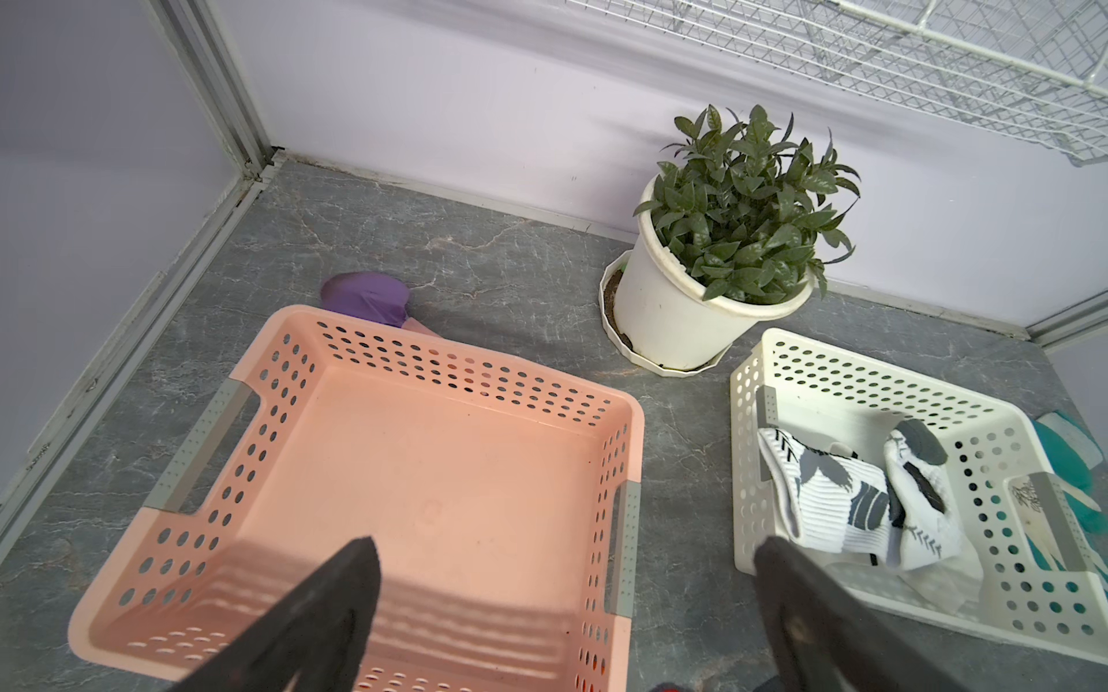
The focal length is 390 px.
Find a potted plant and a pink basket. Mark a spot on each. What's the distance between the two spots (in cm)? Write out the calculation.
Potted plant: pixel (721, 270), depth ≈ 31.0 cm
Pink basket: pixel (425, 443), depth ≈ 35.0 cm
Gap in the image plane ≈ 28.6 cm
Depth gap = 35.0 - 31.0 = 4.0 cm
Straight-line distance = √(gap in the image plane² + depth gap²) = √(28.6² + 4.0²) = 28.9 cm
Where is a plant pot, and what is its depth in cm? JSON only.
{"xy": [678, 327], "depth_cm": 36.5}
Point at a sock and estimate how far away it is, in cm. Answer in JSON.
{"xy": [833, 491], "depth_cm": 33.9}
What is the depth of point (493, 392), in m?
0.36
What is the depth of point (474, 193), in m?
0.52
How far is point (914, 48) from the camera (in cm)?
21.9
